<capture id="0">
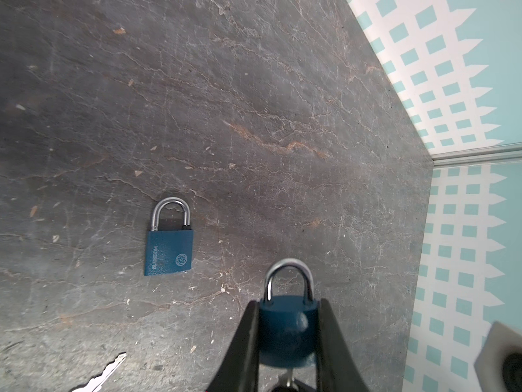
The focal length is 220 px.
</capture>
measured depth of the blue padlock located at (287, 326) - 7.8 cm
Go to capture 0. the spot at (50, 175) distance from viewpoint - 17.4 cm
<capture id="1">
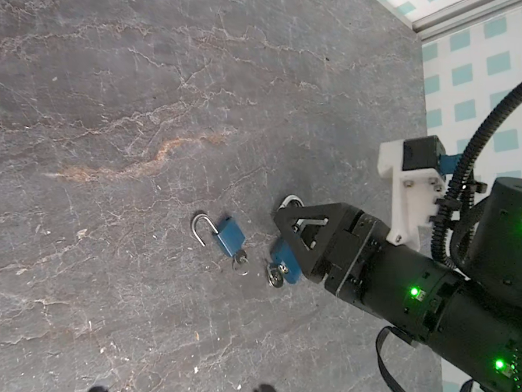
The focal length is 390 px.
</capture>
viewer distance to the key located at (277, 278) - 40.5 cm
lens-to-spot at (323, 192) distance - 48.3 cm
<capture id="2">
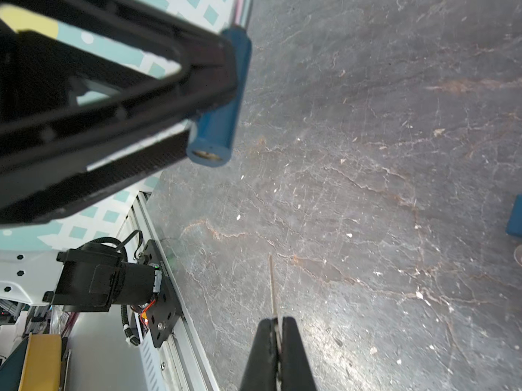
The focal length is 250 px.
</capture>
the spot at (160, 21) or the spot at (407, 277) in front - The spot at (160, 21)
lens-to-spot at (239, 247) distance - 34.3 cm
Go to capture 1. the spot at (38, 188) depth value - 23.8 cm
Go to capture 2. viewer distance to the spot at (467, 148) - 18.4 cm
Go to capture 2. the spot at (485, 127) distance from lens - 17.9 cm
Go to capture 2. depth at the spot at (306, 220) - 27.4 cm
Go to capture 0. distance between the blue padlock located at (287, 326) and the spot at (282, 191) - 21.9 cm
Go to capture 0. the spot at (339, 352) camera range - 6.4 cm
